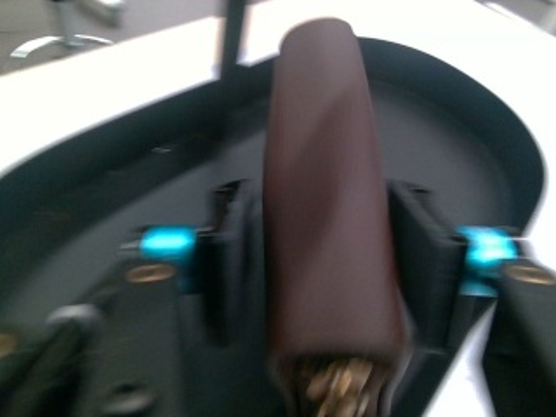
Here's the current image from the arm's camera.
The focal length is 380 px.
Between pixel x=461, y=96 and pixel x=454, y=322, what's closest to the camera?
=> pixel x=454, y=322
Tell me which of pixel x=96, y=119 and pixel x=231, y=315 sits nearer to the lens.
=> pixel x=231, y=315
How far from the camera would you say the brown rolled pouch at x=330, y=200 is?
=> 0.093 m
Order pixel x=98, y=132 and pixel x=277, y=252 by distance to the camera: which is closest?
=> pixel x=277, y=252
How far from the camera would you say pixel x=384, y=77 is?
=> 0.250 m
